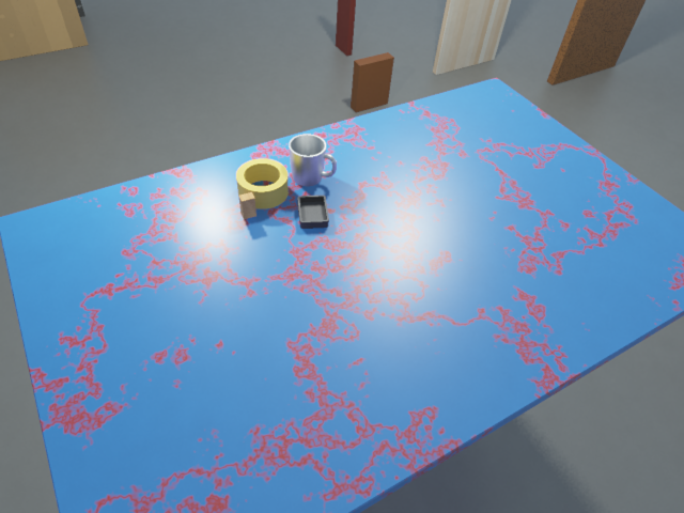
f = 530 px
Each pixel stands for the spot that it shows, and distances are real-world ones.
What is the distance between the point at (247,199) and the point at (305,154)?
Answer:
approx. 20.3 centimetres
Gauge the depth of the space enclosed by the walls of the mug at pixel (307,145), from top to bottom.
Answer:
approx. 8.0 centimetres
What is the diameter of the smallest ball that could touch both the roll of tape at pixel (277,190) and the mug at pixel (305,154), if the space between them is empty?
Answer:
approx. 1.7 centimetres
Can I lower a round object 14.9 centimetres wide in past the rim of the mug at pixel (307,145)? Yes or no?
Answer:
no
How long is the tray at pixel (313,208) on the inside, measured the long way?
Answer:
approx. 7.2 centimetres
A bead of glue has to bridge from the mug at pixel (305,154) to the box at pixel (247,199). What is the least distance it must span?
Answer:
approx. 12.0 centimetres
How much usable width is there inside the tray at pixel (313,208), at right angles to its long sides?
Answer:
approx. 5.1 centimetres
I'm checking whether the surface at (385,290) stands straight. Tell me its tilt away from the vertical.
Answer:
approx. 90°
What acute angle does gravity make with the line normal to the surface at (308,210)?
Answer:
approx. 0°
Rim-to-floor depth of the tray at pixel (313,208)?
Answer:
approx. 1.5 centimetres
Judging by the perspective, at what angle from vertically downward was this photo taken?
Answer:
approx. 42°
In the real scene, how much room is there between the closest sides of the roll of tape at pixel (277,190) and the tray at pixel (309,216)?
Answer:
approx. 2.9 centimetres
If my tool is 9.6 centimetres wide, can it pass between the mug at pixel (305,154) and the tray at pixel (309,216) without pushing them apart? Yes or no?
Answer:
no
